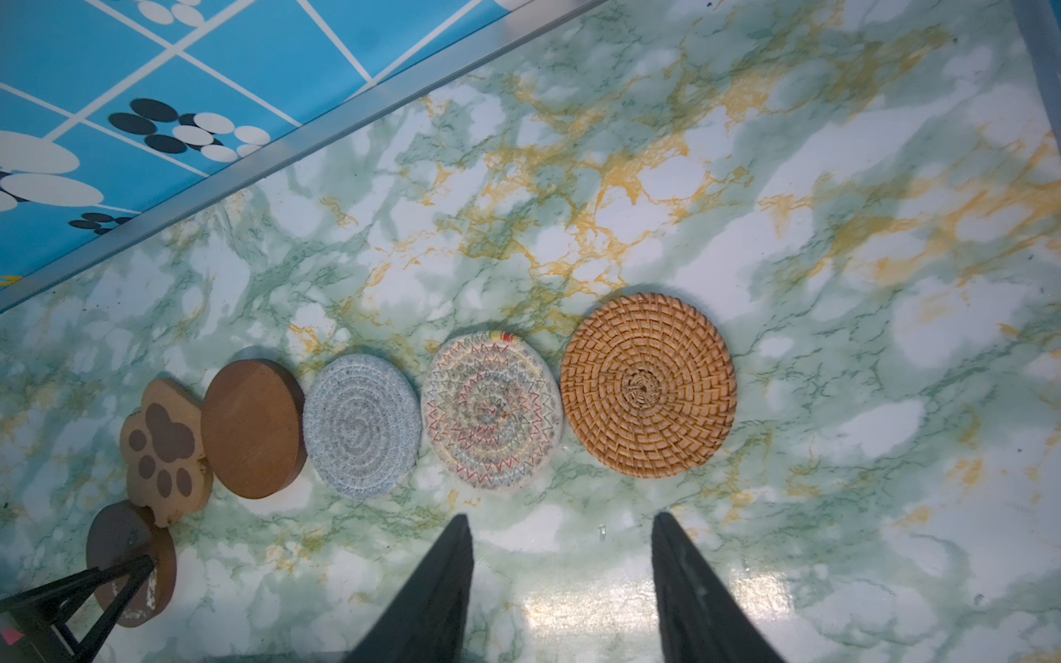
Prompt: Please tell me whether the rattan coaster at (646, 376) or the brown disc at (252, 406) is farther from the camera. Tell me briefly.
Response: Probably the brown disc.

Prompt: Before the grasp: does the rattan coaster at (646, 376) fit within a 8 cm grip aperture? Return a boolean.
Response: False

